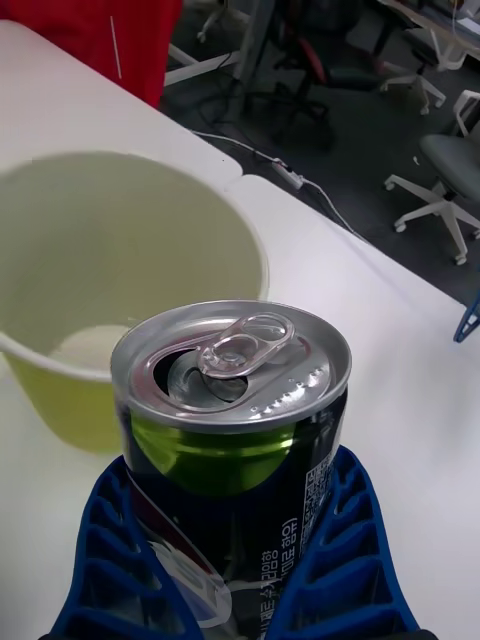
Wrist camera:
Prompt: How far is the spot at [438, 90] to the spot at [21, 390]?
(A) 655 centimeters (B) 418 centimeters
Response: (B)

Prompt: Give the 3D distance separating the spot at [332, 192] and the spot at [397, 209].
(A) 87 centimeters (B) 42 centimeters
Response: (B)

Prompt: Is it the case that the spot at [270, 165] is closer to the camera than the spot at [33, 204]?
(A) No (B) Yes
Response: (A)

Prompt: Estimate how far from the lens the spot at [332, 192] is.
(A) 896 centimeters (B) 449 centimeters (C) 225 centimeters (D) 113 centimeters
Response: (C)

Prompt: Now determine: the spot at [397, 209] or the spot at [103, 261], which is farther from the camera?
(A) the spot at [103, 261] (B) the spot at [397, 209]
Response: (B)

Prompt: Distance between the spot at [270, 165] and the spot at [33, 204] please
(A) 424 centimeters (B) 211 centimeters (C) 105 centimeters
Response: (B)

